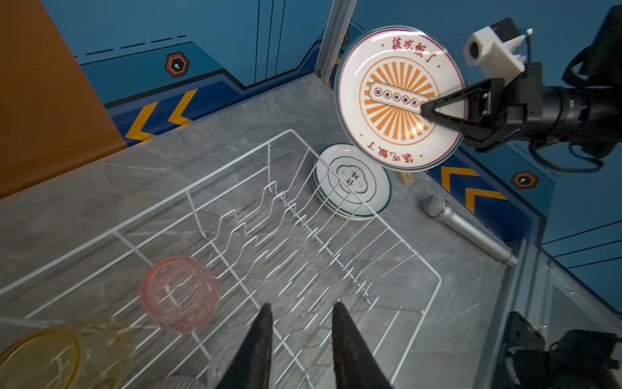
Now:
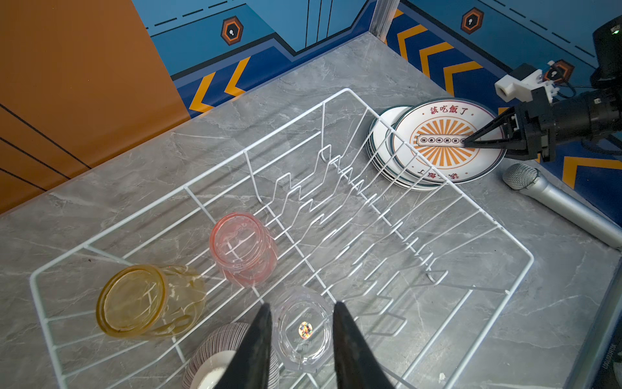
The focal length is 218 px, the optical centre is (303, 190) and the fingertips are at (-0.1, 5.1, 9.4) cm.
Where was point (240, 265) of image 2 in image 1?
[176, 315]
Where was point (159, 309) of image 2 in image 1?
[72, 377]
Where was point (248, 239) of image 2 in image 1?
[188, 281]
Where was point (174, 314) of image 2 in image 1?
[91, 382]
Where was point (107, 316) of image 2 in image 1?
out of view
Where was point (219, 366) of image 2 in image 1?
out of view
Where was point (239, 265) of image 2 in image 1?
[174, 315]
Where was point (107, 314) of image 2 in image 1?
out of view
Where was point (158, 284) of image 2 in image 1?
[71, 347]
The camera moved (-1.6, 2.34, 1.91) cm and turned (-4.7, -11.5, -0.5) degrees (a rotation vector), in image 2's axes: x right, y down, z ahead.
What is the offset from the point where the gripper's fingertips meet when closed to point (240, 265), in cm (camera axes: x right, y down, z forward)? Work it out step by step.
In image 1: (176, 315)
Lens distortion: small, but non-square pixels can throw off triangulation
Depth by eye ≈ 23.6 cm
Right of the camera ≈ -6.7 cm
Down from the camera ≈ 7.6 cm
Offset = (right, down, depth) - fingertips = (-6.7, 7.6, 23.6) - (-0.1, 5.1, 9.4) = (-6.6, 2.5, 14.2) cm
Is that point where the fingertips would close? no
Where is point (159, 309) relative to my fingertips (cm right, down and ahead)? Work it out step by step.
In image 1: (72, 377)
Lens distortion: small, but non-square pixels can throw off triangulation
Depth by eye ≈ 21.4 cm
Right of the camera ≈ -14.1 cm
Down from the camera ≈ 10.9 cm
Offset = (right, down, depth) - fingertips = (-14.1, 10.9, 21.4) - (-0.1, 5.1, 9.4) = (-14.0, 5.8, 12.0) cm
Is that point where the fingertips would close? no
